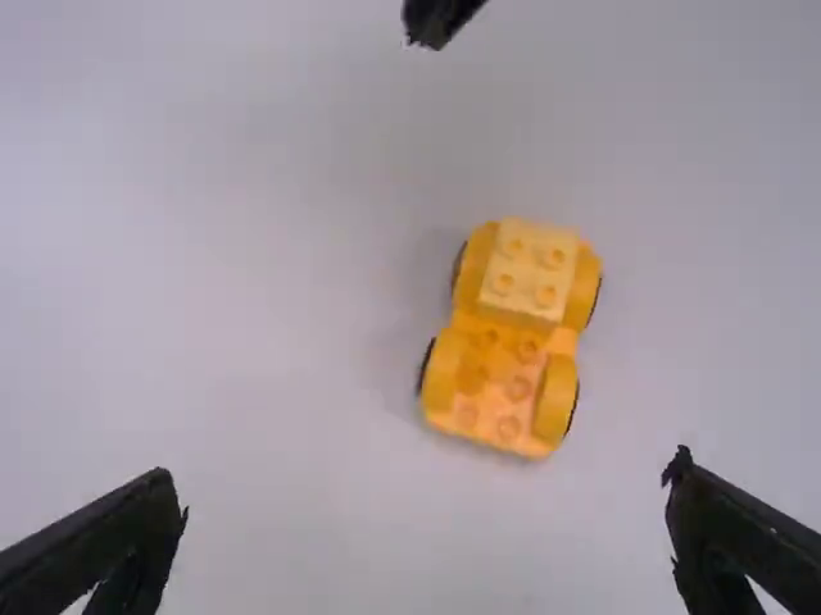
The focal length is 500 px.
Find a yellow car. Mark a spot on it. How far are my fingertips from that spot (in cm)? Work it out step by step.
Where the fingertips would meet: at (424, 494), depth ≈ 9.5 cm
Yellow car: at (520, 346), depth ≈ 19.6 cm
Forward = object depth - fingertip depth = 19.6 - 9.5 = 10.1 cm
Right of the fingertips ≈ 3.8 cm
Down from the fingertips ≈ -2.1 cm
Total distance = √(forward² + right² + down²) = √(10.1² + 3.8² + (-2.1)²) = 11.0 cm
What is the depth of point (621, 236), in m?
0.24
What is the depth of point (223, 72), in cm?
29.3
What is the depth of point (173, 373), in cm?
22.5
